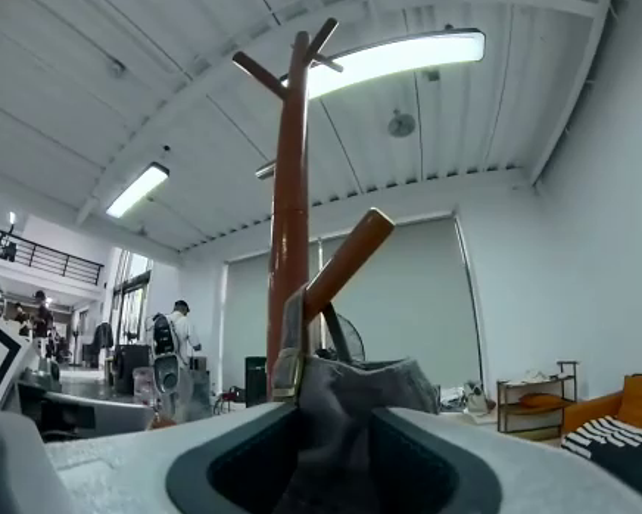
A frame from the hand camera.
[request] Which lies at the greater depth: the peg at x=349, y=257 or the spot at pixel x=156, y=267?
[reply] the spot at pixel x=156, y=267
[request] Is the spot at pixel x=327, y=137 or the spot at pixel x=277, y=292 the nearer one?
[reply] the spot at pixel x=277, y=292
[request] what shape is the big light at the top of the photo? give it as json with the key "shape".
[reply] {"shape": "long curved strip"}
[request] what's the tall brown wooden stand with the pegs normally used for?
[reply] hanging coats and bags
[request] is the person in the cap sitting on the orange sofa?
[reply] no, the person in the cap is over on the left, away from the sofa.
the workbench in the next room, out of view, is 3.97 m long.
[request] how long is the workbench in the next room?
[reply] the workbench in the next room is 3.97 m long.
